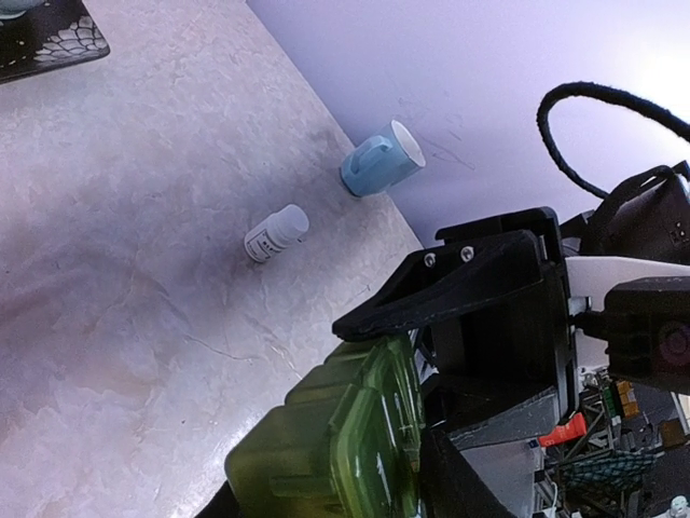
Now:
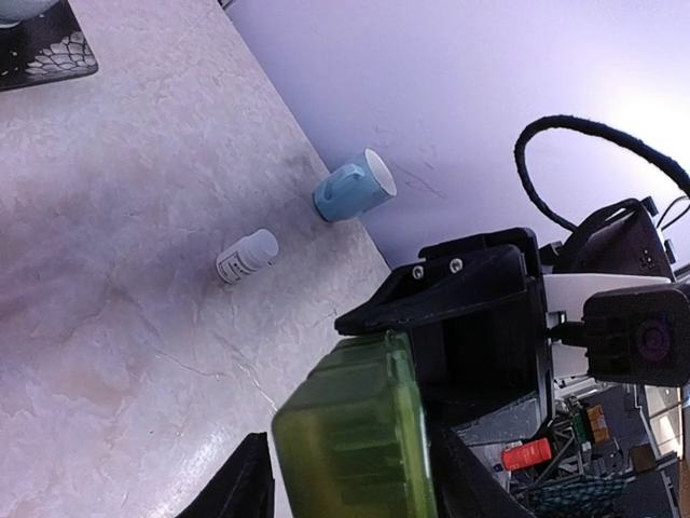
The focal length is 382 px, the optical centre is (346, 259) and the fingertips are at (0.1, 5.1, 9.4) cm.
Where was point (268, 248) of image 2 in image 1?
[298, 224]
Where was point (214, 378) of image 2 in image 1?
[246, 362]
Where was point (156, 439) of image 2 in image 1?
[189, 429]
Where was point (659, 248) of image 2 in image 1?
out of view
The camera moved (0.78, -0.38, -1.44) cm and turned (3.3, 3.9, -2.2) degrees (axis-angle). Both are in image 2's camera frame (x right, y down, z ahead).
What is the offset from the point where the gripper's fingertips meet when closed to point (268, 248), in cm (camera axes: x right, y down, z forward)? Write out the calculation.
Same point in image 1: (298, 224)
Lens distortion: small
Without the rotation = (298, 224) rotated by (-3.3, -3.9, 2.2) degrees = (273, 244)
Parallax in x = 273 − 268 = 5 px, too small to triangulate
Estimated depth ≈ 34.5 cm
Right of the camera = (x − centre x) × depth ÷ focal length = (268 − 346) × 34.5 ÷ 382 = -7.0 cm
Down from the camera = (y − centre y) × depth ÷ focal length = (248 − 259) × 34.5 ÷ 382 = -1.0 cm
From the fingertips = (right, down, depth) − fingertips = (-7.0, -1.0, 34.5) − (0.1, 5.1, 9.4) = (-7.1, -6.1, 25.1) cm
Between the fingers? no
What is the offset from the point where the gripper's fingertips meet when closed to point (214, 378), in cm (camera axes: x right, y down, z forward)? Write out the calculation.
Same point in image 1: (246, 362)
Lens distortion: too large to triangulate
Estimated depth ≈ 30.1 cm
Right of the camera ≈ -11.3 cm
Down from the camera ≈ 10.1 cm
From the fingertips = (right, down, depth) − fingertips = (-11.3, 10.1, 30.1) − (0.1, 5.1, 9.4) = (-11.4, 5.0, 20.7) cm
Between the fingers? no
